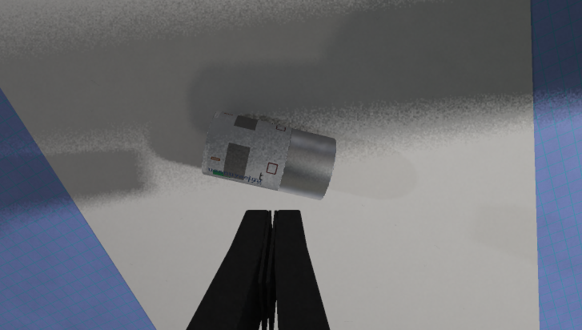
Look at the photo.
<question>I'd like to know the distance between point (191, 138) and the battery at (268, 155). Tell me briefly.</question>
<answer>Straight-line distance, point (191, 138) to the battery at (268, 155): 55 mm.</answer>
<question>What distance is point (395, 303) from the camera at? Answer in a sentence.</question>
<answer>By my estimate, point (395, 303) is 235 mm from the camera.</answer>
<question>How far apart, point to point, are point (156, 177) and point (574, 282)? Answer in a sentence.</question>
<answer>The actual distance between point (156, 177) and point (574, 282) is close to 279 mm.</answer>
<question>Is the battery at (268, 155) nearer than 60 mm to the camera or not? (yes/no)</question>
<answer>No</answer>
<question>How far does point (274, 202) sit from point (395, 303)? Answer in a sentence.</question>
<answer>The segment joining point (395, 303) and point (274, 202) has a length of 114 mm.</answer>
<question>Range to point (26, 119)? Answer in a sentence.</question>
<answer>The range from the camera to point (26, 119) is 186 mm.</answer>
